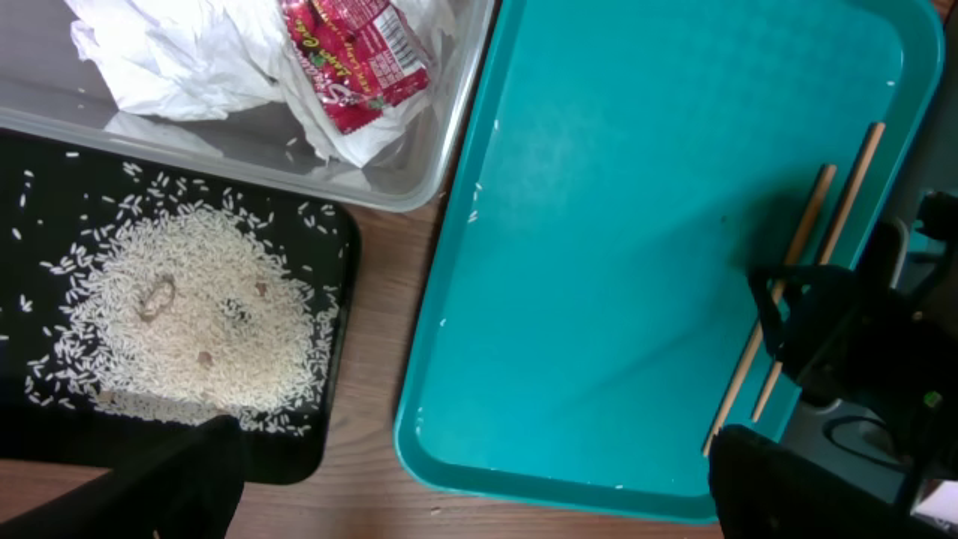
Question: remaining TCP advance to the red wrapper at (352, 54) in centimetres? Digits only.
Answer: 21.2

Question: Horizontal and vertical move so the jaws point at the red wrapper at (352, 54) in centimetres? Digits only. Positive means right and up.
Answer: (-6.8, 6.3)

